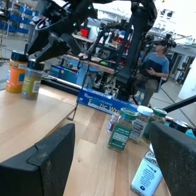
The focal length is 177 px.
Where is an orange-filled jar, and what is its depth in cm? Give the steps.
Position in the image: (17, 72)
Edges: (13, 92), (20, 52)
Size in the image = √((20 − 13)² + (92 − 52)²) = 41 px
True size ≈ 11.1 cm
Distance = focal length × true size / size in the image = 177 × 11.1 / 41 = 47.9 cm
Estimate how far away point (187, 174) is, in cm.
7.0
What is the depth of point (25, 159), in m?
0.063
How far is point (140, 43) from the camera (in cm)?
66.1
